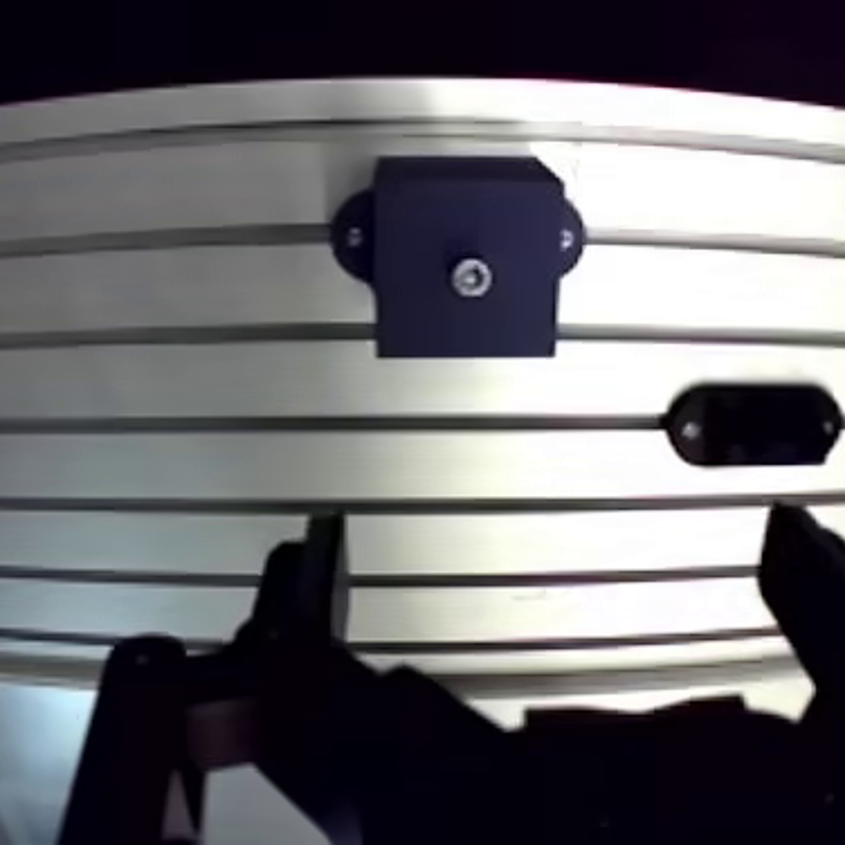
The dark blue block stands 7.2 cm high.
